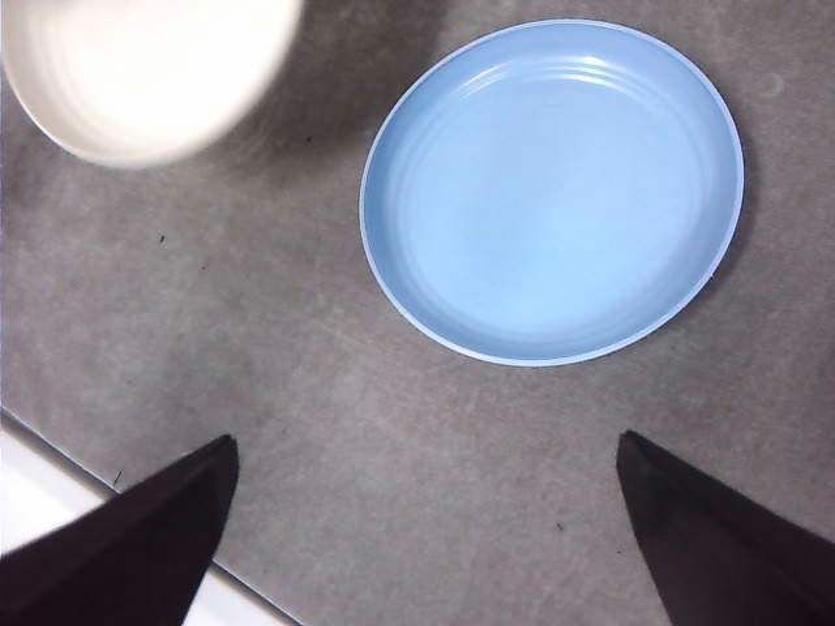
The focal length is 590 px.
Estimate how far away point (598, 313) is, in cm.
30.6
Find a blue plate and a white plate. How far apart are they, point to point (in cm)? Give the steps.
Blue plate: pixel (553, 191), depth ≈ 33.5 cm
White plate: pixel (144, 72), depth ≈ 35.4 cm
Difference in the image plane ≈ 25.3 cm
Depth difference = 35.4 − 33.5 = 1.9 cm
Straight-line distance = √(difference in the image plane² + depth difference²) = √(25.3² + 1.9²) = 25.4 cm
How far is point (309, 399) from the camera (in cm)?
34.4
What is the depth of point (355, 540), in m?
0.314
